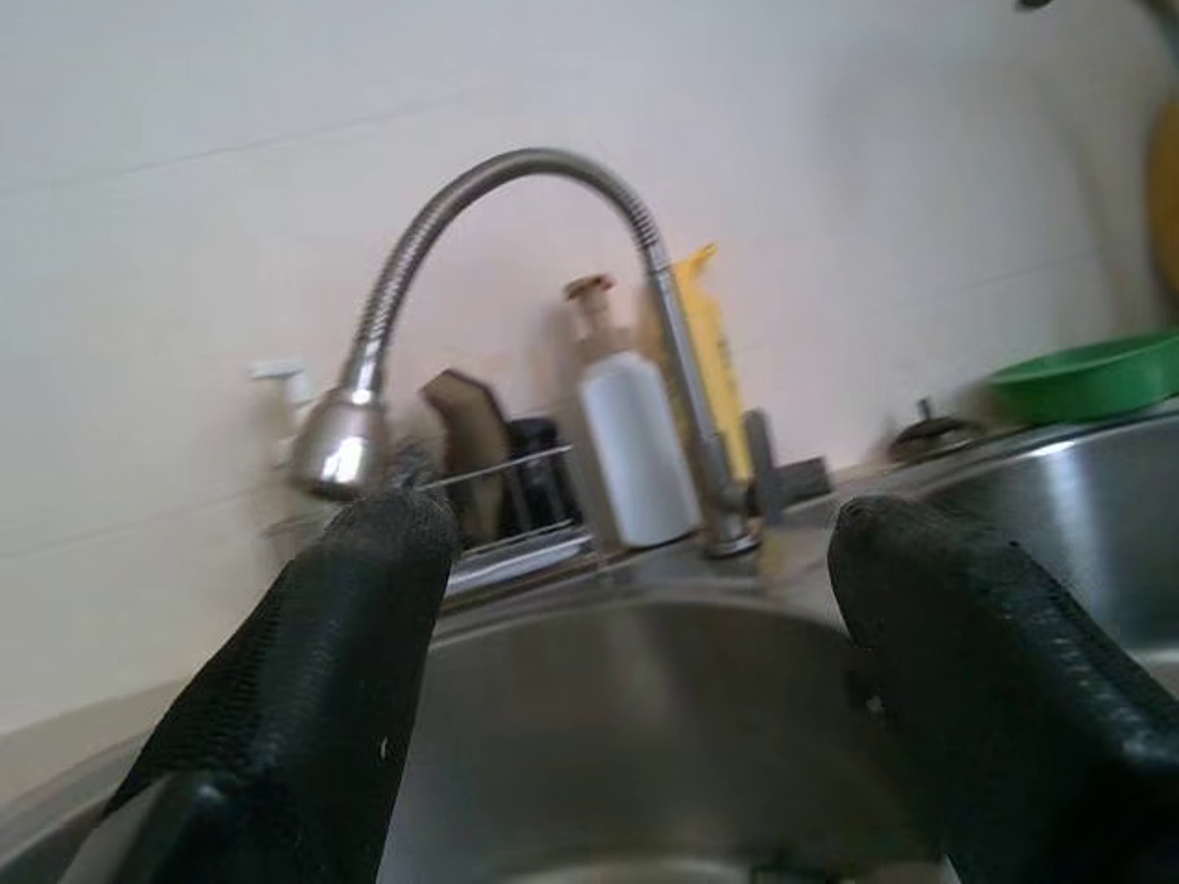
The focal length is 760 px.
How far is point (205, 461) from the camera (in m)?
0.529
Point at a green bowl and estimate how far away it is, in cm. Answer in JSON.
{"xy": [1139, 369], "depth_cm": 52.6}
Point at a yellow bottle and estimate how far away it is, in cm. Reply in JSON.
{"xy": [702, 308], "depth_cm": 55.6}
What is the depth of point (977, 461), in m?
0.539
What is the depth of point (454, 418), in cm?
48.7
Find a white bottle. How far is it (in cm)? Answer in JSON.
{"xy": [619, 391], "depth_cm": 51.8}
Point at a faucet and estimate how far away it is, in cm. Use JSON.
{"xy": [341, 442], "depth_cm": 29.9}
